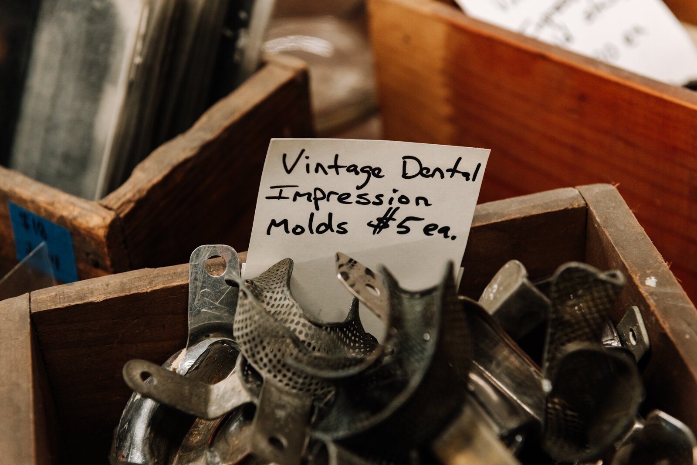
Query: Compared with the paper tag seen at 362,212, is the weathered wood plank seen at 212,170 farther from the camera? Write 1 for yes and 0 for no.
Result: 1
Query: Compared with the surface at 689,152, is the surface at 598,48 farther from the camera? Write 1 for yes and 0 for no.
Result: 1
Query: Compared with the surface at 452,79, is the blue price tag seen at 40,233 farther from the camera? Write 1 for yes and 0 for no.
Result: 0
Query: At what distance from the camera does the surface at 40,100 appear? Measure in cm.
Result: 52.5
